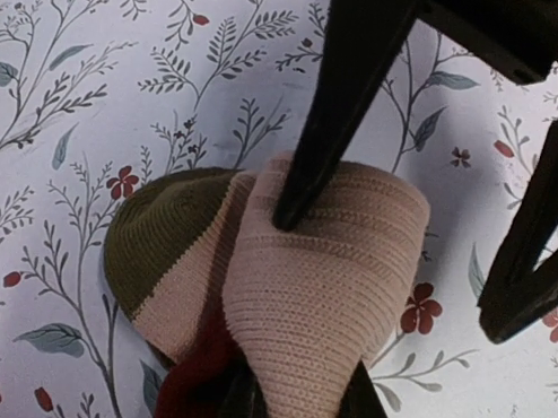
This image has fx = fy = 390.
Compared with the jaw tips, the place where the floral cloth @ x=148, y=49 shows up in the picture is higher.
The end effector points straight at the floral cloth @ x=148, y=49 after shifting 8cm left and 7cm up.
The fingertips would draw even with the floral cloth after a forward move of 13cm.
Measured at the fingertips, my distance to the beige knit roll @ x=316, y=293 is 3cm.
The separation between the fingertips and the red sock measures 3cm.
